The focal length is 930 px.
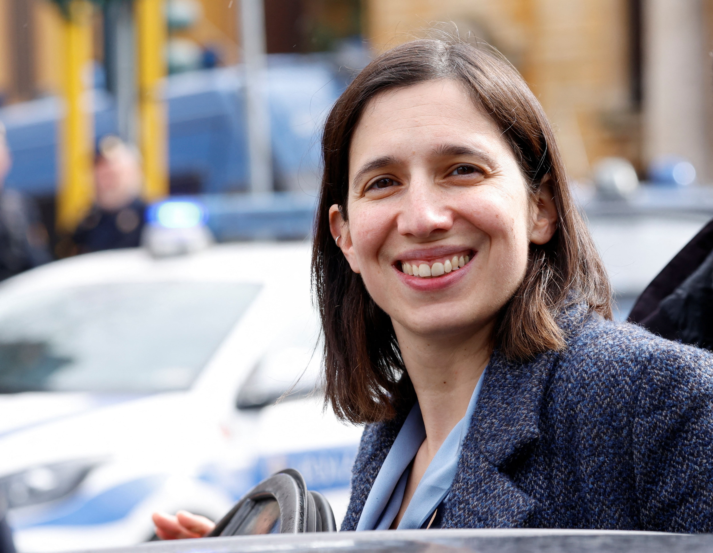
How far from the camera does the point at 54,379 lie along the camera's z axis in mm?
4129

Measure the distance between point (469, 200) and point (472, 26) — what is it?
15056 mm

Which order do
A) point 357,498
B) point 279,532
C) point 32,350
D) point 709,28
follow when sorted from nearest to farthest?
point 279,532, point 357,498, point 32,350, point 709,28

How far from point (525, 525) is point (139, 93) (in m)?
8.25

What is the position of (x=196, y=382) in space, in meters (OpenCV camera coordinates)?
(-0.67, 0.44, 3.88)

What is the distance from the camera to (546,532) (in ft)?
3.90

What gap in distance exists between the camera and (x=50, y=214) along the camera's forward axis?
37.9ft

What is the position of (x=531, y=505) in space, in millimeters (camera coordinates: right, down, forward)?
(276, 363, 1472)

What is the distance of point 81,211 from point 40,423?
16.6 feet

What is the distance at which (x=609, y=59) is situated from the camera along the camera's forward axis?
16094 mm

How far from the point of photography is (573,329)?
5.43 ft

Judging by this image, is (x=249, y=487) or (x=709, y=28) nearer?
(x=249, y=487)

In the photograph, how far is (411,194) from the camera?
1.71 meters

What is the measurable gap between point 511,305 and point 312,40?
19.9 m

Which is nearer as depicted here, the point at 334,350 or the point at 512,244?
the point at 512,244

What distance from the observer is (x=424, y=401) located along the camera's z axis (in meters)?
1.88

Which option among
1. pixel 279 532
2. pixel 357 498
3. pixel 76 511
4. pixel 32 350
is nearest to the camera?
pixel 279 532

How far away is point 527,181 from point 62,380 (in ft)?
9.56

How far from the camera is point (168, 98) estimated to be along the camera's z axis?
34.9ft

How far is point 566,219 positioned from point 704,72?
588 inches

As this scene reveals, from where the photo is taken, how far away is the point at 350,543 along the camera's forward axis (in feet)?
3.88

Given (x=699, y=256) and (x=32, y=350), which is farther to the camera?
(x=32, y=350)

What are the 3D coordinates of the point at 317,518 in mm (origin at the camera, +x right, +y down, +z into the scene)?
(-70, 428, 1646)
